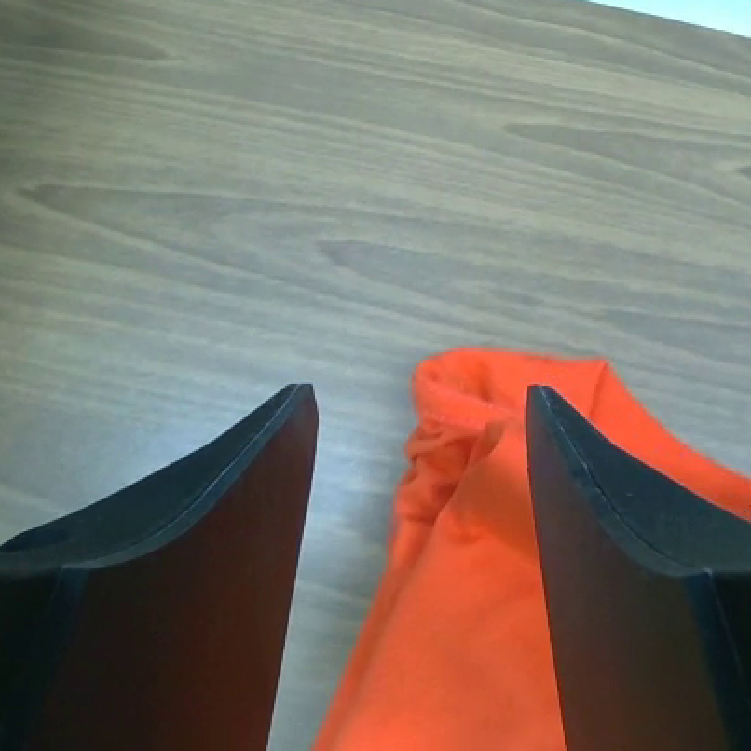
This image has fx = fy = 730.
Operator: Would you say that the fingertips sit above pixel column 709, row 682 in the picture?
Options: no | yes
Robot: yes
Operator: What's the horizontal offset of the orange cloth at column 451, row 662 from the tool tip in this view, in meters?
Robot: right 0.007 meters
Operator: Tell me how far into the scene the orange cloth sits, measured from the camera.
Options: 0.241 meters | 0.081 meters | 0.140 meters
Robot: 0.241 meters
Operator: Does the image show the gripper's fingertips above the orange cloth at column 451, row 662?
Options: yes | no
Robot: yes
